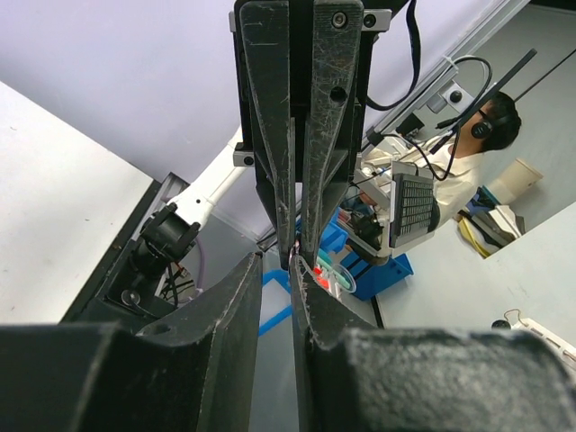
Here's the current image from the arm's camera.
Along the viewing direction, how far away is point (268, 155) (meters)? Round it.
0.16 meters
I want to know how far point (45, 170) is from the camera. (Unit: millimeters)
615 millimeters
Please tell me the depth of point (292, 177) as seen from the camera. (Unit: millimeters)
162 millimeters
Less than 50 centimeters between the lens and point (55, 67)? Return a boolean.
false
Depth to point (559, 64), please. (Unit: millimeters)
3254 millimeters
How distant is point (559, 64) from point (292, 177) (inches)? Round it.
167 inches
